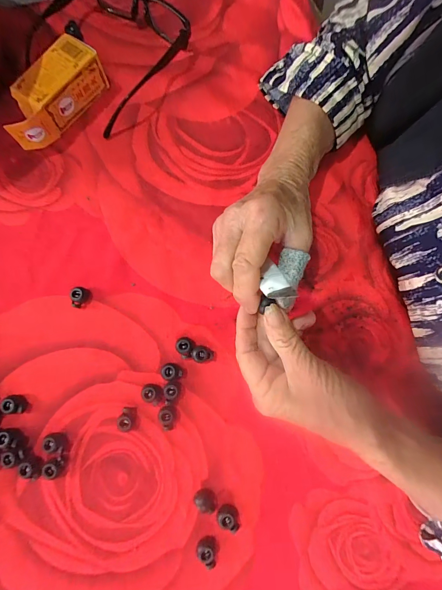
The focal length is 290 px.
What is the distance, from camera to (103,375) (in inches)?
10.51

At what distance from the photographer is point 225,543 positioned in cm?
24.9

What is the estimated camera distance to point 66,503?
0.820 ft

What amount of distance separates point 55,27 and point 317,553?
1.882 feet

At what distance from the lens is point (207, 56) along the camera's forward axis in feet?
1.030

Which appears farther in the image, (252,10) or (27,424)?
(252,10)

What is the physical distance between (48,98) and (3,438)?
30.3 cm

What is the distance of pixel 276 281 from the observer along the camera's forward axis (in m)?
0.208

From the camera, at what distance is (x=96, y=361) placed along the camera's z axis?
0.878 ft

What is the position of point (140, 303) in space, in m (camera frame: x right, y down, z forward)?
(-0.076, 0.007, 0.276)

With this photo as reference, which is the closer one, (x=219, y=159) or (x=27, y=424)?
(x=27, y=424)

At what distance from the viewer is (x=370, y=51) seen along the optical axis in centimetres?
23.6

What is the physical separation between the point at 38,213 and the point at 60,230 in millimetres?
30

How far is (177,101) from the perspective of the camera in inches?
12.02

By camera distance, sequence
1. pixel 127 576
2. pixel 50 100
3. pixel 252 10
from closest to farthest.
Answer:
pixel 127 576, pixel 50 100, pixel 252 10

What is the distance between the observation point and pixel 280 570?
0.248m

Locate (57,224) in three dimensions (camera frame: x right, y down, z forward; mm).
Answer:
(-162, -70, 287)

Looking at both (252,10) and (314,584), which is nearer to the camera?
(314,584)

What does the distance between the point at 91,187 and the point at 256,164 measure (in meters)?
0.170

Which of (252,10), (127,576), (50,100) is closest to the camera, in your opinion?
(127,576)

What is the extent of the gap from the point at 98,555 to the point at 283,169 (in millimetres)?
348

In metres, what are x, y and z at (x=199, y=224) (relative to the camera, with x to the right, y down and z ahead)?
(-0.021, -0.071, 0.289)
